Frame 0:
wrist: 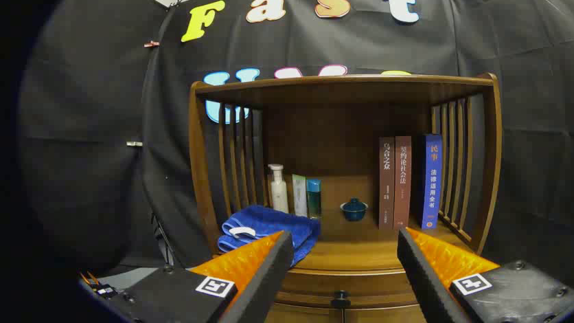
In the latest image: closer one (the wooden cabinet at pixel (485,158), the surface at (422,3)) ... wooden cabinet at pixel (485,158)
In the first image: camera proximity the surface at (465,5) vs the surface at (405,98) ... surface at (405,98)
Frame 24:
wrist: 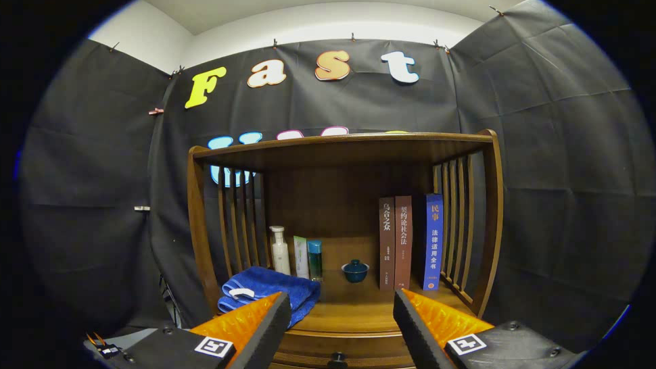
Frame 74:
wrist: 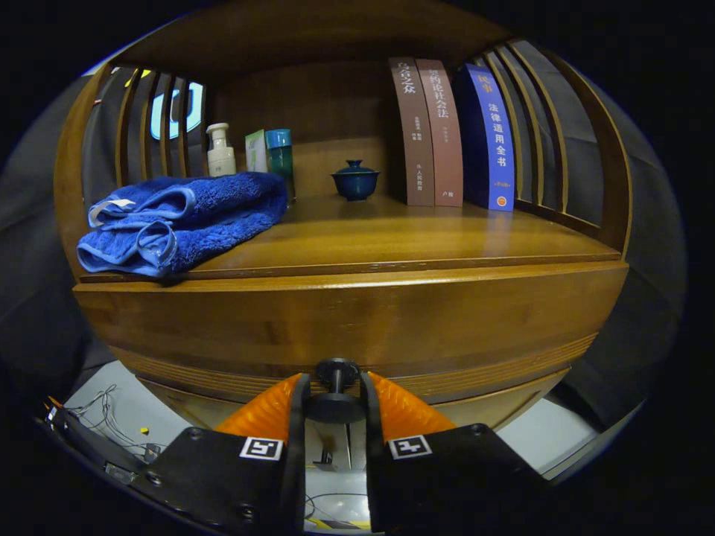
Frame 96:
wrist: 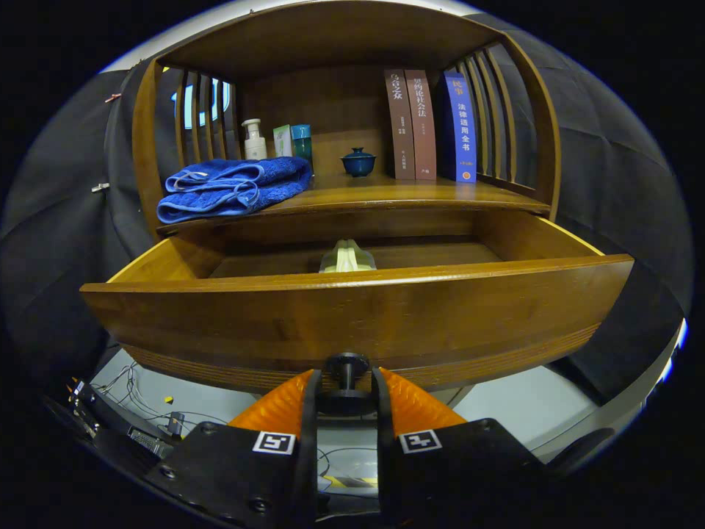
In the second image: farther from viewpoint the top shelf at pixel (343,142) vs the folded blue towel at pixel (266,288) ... folded blue towel
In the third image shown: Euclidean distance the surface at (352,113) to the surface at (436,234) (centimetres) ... 37.0
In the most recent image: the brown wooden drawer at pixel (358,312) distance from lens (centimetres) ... 11.9
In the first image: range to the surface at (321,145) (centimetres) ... 69.0
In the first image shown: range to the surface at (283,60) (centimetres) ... 100.9
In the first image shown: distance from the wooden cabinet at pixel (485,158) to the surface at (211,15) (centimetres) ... 152.7
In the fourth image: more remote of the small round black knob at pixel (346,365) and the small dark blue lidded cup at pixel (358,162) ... small dark blue lidded cup
